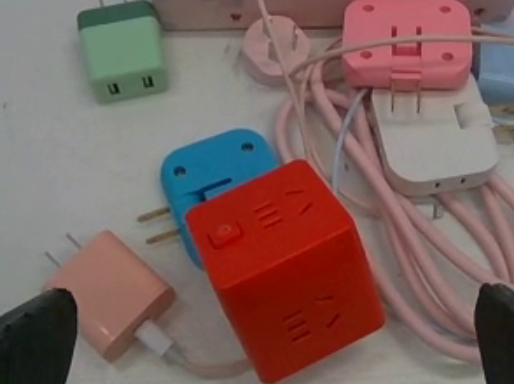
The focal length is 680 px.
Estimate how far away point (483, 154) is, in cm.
32.9
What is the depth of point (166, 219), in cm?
34.0
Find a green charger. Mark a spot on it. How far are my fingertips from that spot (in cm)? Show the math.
Where the fingertips would meet: at (277, 296), depth: about 14.8 cm
Green charger: at (119, 37), depth: about 35.3 cm
Forward = object depth - fingertip depth = 35.3 - 14.8 = 20.5 cm
Right of the fingertips: about -9.3 cm
Down from the fingertips: about -10.0 cm
Total distance = sqrt(forward^2 + right^2 + down^2) = sqrt(20.5^2 + (-9.3)^2 + (-10.0)^2) = 24.6 cm
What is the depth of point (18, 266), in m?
0.326
